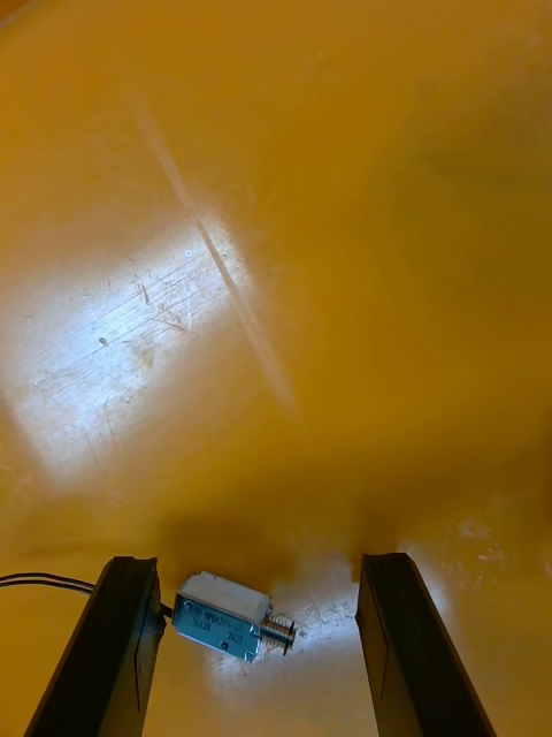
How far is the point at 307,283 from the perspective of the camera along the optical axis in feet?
0.322

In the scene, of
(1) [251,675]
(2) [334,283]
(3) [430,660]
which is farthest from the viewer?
(1) [251,675]

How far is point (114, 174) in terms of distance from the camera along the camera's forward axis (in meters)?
0.099

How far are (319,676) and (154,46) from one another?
6.06 inches

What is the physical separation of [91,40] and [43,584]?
0.133 meters

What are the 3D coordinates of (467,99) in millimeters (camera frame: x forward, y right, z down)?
(88, 40, -50)

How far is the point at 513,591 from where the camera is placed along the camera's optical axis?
0.105m

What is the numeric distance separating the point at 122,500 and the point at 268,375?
50 millimetres

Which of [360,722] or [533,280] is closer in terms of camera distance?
[533,280]

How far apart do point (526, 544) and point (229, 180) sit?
0.105 meters

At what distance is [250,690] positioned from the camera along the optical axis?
4.71 inches

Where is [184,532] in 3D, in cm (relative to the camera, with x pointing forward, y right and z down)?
(11.3, -2.0, 4.4)

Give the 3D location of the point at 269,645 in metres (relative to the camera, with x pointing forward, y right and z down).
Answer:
(0.116, 0.001, 0.075)

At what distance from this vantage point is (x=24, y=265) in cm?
10.5

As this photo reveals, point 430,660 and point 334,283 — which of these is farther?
point 334,283

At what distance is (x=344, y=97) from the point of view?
3.55 inches

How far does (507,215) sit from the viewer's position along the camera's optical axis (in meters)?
0.091

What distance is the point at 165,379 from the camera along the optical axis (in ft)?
0.348

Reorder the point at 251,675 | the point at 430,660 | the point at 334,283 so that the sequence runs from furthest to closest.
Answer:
the point at 251,675 → the point at 334,283 → the point at 430,660

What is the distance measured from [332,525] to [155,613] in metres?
0.044

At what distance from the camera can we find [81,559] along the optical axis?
118 millimetres

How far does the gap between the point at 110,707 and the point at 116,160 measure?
0.101 m

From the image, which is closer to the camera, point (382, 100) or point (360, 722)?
point (382, 100)
